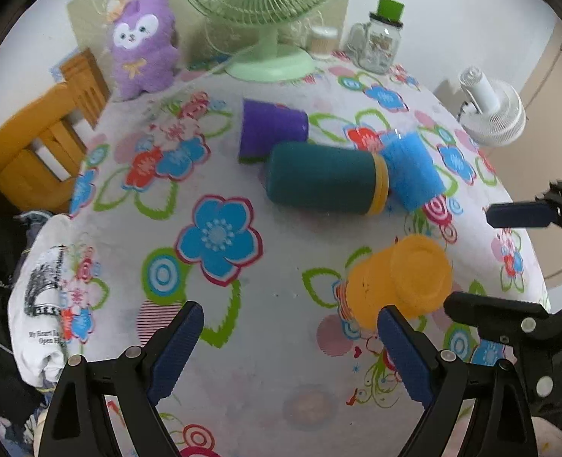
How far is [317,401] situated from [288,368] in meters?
0.04

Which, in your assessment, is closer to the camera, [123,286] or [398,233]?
[123,286]

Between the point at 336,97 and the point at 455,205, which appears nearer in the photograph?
the point at 455,205

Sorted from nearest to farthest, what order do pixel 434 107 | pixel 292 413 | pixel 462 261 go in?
pixel 292 413 < pixel 462 261 < pixel 434 107

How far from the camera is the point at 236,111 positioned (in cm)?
30.9

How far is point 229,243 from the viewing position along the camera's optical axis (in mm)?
220

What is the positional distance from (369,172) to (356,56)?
40.4cm

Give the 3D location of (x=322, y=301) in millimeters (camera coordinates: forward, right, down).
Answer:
(199, 37, 65)

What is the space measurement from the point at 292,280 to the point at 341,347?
0.249 ft

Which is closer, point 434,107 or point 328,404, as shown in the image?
point 328,404

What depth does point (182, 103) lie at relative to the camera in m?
0.32

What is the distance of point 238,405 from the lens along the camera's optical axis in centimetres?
15.5

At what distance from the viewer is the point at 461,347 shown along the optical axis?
17.3 centimetres

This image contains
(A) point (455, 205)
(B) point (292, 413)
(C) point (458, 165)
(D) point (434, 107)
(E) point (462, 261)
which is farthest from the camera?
(D) point (434, 107)

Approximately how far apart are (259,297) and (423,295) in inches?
5.27

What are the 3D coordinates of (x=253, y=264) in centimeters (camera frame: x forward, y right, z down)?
(21.2, -2.6, 3.3)

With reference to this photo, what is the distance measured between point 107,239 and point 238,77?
339mm

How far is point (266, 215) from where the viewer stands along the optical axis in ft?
0.77

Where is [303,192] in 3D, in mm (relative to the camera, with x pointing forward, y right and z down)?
(203, 20, -32)

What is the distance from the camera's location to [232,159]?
26.7 cm

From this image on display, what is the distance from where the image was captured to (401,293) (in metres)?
0.12

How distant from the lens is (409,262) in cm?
13.2

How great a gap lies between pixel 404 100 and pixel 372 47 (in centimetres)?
13.3
